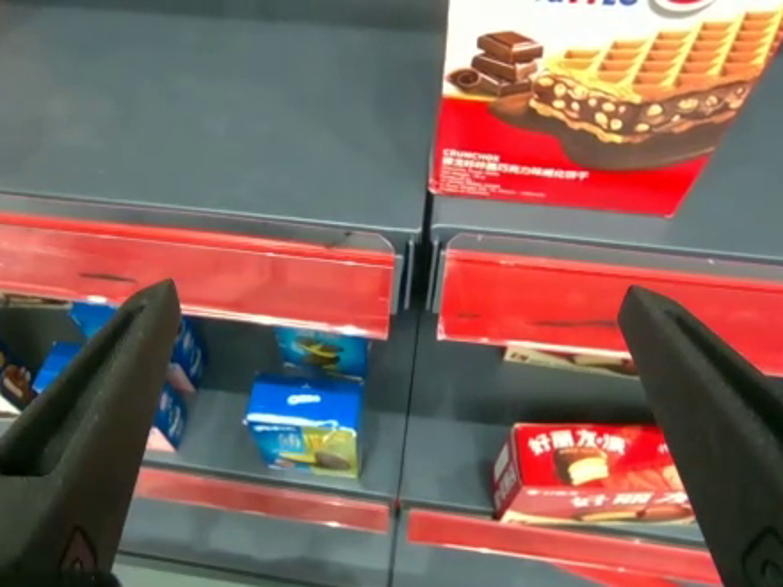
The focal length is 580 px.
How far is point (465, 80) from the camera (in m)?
0.183
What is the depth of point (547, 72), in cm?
17.6
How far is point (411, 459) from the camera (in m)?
0.543
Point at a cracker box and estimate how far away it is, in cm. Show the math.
Pixel: (600, 86)
Opposite edges: (442, 107), (741, 107)
Span in pixels = 741 − 442 = 299 px
Real span ≈ 9.2 cm
Distance = focal length × real span / span in pixels = 580 × 9.2 / 299 = 17.8 cm
